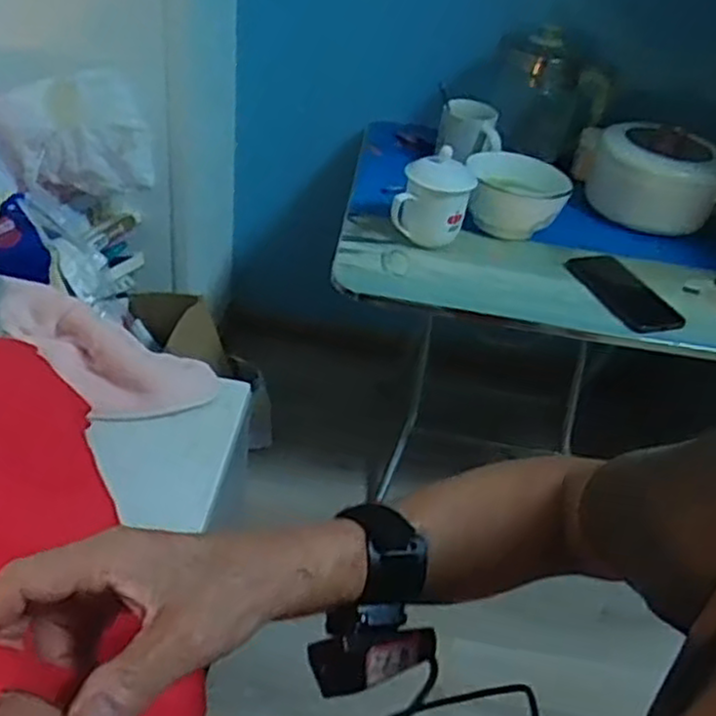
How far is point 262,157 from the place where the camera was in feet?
4.72

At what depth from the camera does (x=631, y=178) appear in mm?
1107

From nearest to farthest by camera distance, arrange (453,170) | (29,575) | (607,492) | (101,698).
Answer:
1. (101,698)
2. (29,575)
3. (607,492)
4. (453,170)

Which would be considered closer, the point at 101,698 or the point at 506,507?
the point at 101,698

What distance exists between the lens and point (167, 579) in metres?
0.32

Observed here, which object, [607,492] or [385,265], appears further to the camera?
[385,265]

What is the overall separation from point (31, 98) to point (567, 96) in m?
0.79

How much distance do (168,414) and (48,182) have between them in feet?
1.30

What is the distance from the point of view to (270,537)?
0.36 metres

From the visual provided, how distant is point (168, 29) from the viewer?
108.5cm

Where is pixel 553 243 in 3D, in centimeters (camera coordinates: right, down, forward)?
(27.9, -16.4, 104.8)

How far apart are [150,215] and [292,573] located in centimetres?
94.4

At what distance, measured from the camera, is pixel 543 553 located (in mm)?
425

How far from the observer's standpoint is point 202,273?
1.59m

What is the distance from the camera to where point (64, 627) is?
34.6 cm

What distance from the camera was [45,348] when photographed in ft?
2.61

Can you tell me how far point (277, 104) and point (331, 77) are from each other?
0.13 m

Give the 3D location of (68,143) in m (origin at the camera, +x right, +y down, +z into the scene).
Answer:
(-0.360, -0.267, 0.915)

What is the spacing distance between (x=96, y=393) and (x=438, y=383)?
2.031 ft

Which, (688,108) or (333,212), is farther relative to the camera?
(333,212)

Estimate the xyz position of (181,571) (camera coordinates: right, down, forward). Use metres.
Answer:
(-0.077, 0.093, 0.322)

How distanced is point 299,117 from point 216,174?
217 mm

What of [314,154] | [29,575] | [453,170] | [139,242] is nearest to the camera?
[29,575]
